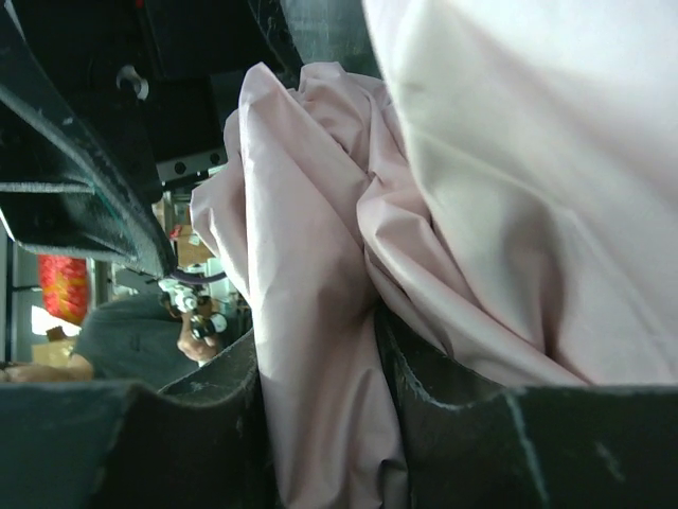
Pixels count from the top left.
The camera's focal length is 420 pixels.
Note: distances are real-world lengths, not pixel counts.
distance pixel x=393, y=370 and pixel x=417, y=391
15mm
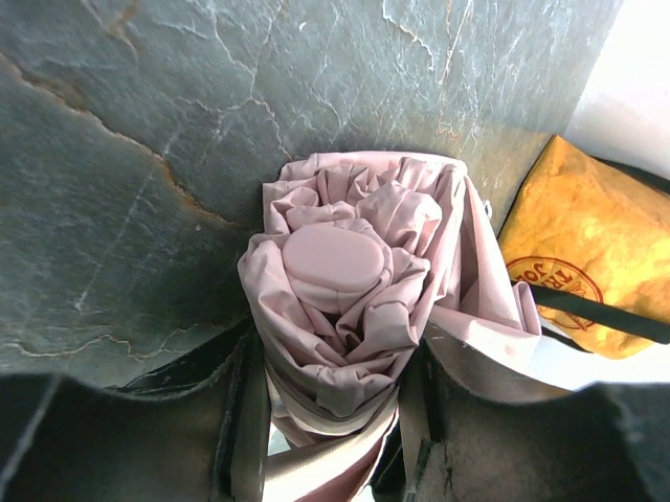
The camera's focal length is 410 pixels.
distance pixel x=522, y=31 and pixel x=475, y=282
170mm
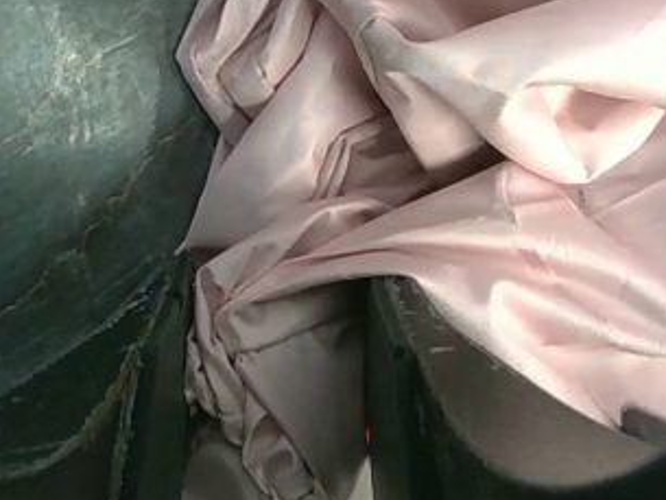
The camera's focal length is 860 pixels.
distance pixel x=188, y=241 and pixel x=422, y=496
69mm
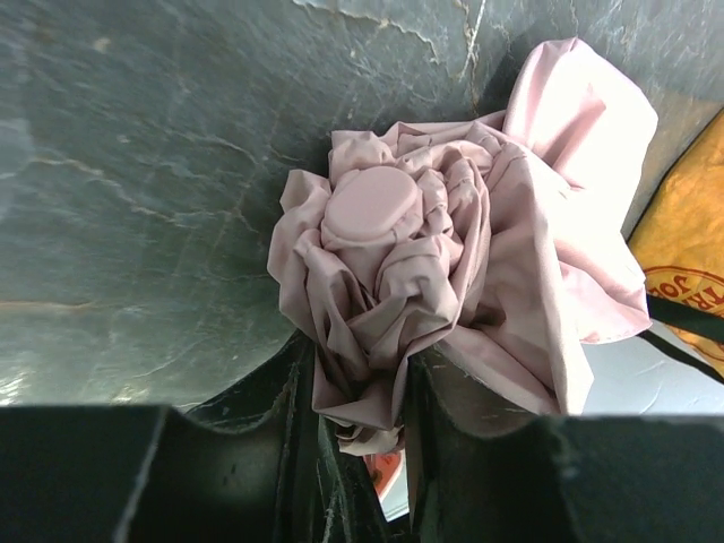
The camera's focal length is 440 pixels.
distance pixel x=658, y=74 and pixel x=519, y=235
204mm
